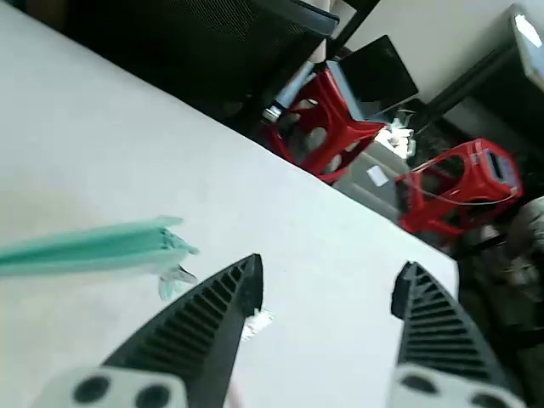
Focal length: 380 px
Are the camera and pixel (184, 371) separated by more than 20 centimetres?
=> Nope
I'd like the distance from the camera to pixel (292, 308). (Unit: cm)
=> 47.5 centimetres
Estimate how far from the lens pixel (431, 140) is. (Unit: cm)
=> 234.6 centimetres
Does pixel (458, 101) appear deeper in the image than pixel (255, 245)?
=> Yep
Let me know the depth of pixel (393, 192). (Unit: cm)
=> 200.8 centimetres
What is the depth value of pixel (45, 206)? (Unit: cm)
=> 37.7 centimetres
